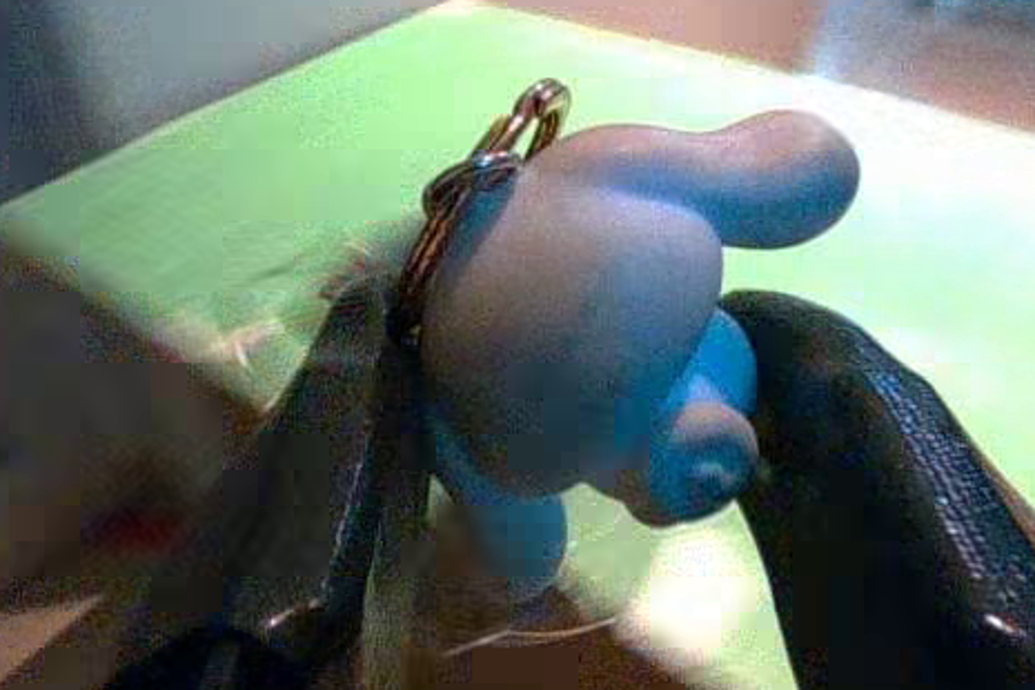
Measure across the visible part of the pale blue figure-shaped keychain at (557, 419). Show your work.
True size ≈ 5.1 cm
Edge pixels: (496, 587), (663, 129)
Apparent size = sqrt((663 - 496)^2 + (587 - 129)^2) = 487 px
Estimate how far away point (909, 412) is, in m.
0.071
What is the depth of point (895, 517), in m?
0.066
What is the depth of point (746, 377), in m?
0.085
